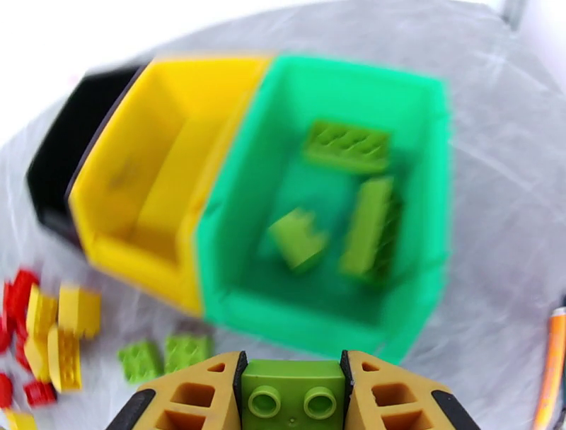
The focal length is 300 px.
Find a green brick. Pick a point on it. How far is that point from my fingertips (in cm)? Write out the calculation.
Where the fingertips would meet: at (297, 365), depth ≈ 9.0 cm
Green brick: at (350, 148), depth ≈ 21.0 cm
Ahead = object depth - fingertip depth = 21.0 - 9.0 = 12.0 cm
Right of the fingertips ≈ 4.1 cm
Down from the fingertips ≈ -9.8 cm
Distance = √(ahead² + right² + down²) = √(12.0² + 4.1² + (-9.8)²) = 16.0 cm
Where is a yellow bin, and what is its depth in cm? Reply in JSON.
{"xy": [146, 178], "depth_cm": 24.5}
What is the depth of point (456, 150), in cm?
22.6
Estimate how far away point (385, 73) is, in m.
0.170
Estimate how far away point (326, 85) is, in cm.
19.5
